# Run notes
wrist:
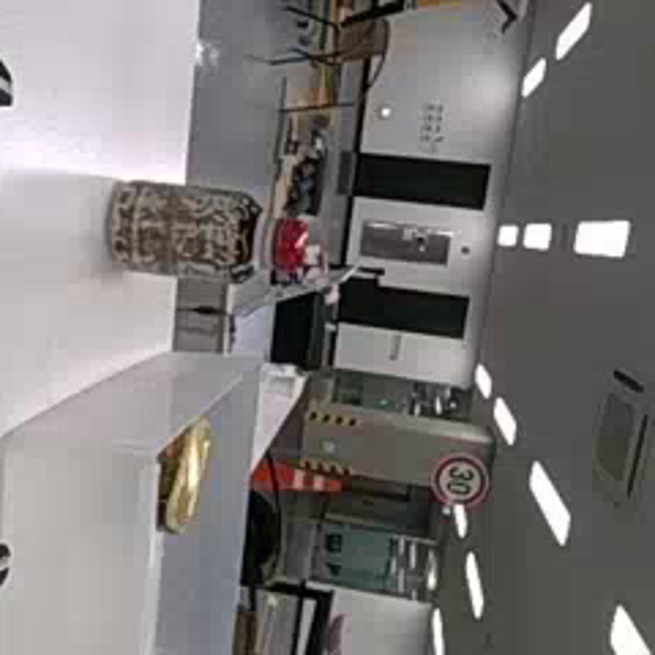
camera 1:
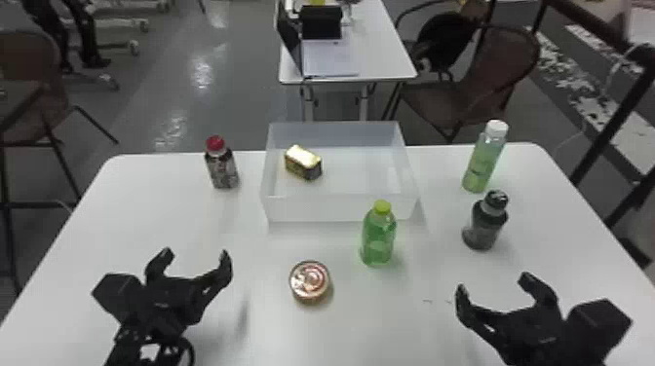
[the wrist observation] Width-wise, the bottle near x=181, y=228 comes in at 6.0 cm.
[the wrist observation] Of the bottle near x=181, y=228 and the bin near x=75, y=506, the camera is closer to the bin.
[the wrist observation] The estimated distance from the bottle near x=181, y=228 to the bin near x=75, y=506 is 18.5 cm.
